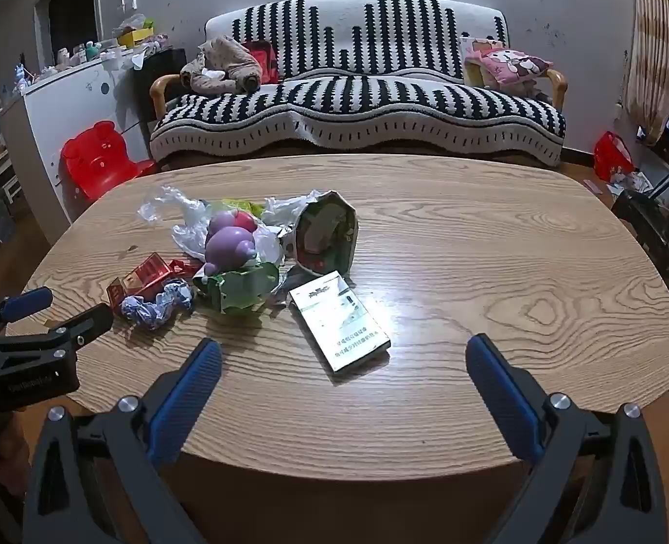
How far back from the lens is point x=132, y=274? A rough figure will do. ~33 cm
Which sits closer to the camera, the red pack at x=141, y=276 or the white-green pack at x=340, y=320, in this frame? The white-green pack
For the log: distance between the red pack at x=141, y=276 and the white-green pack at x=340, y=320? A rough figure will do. ~26 cm
